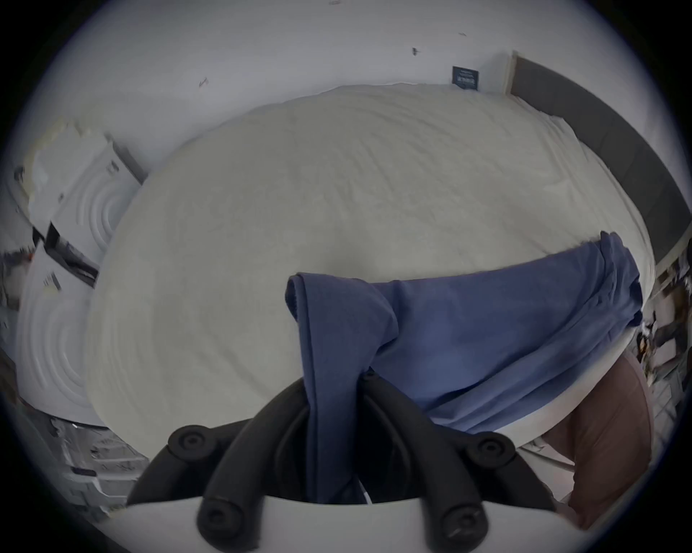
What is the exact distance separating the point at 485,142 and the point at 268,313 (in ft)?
1.746

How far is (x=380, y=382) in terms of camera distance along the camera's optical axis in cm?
8.5

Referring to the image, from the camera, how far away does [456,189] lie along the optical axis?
0.263m

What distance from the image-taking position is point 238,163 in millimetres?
419

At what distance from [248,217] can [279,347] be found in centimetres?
22.0

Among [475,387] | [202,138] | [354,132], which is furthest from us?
[202,138]

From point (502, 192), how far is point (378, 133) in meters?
0.280

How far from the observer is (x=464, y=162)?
0.952 ft

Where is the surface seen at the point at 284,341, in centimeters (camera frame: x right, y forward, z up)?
(-6.6, 20.8, -6.9)

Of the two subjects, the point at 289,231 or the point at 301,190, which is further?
the point at 301,190

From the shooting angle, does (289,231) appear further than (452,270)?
Yes

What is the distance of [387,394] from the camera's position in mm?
76

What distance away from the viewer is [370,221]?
25.7 centimetres

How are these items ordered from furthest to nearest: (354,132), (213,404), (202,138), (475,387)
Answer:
(202,138) → (354,132) → (213,404) → (475,387)

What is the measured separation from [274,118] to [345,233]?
66.9cm

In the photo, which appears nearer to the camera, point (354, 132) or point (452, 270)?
point (452, 270)

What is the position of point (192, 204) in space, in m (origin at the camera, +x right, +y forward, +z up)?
(-0.370, 0.379, 0.175)

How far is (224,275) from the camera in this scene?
261 mm

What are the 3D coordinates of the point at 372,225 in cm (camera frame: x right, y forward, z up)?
(3.3, 25.3, 6.6)

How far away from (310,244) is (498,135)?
1.751 ft

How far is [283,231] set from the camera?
0.903 ft

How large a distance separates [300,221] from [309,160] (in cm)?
16.7

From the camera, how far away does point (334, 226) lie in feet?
0.861
